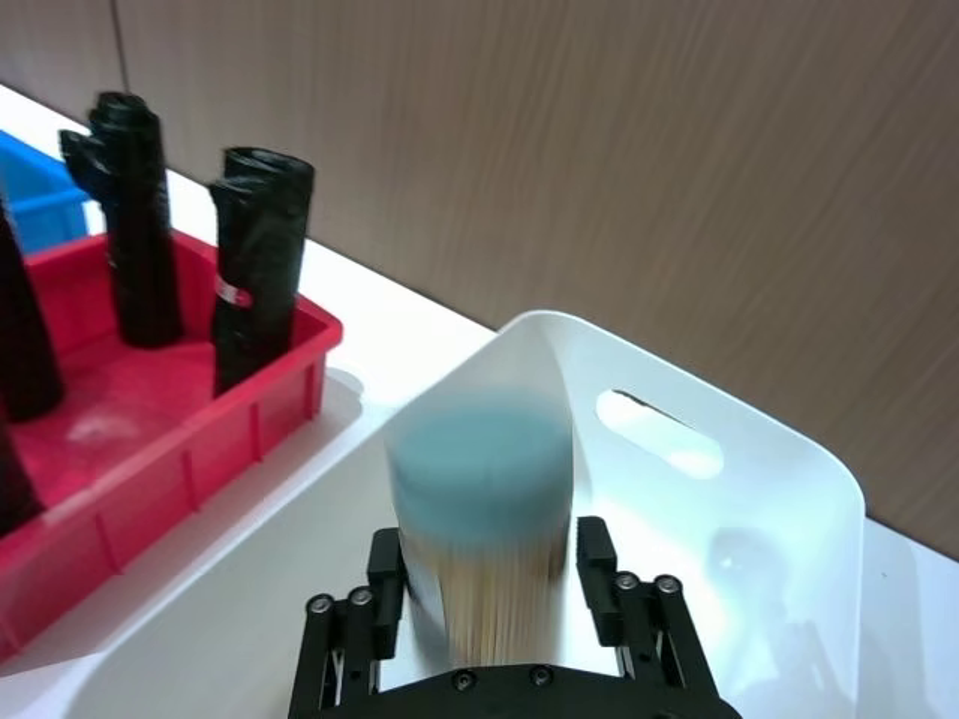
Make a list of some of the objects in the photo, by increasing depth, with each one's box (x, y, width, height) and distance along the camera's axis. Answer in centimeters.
black plastic bag roll: [210, 148, 105, 247]; 29.7 cm
black plastic bag roll: [60, 93, 123, 255]; 32.9 cm
white plastic bin: [69, 312, 796, 407]; 33.1 cm
red plastic basket: [0, 234, 342, 427]; 35.0 cm
blue plastic basket: [0, 132, 88, 123]; 39.8 cm

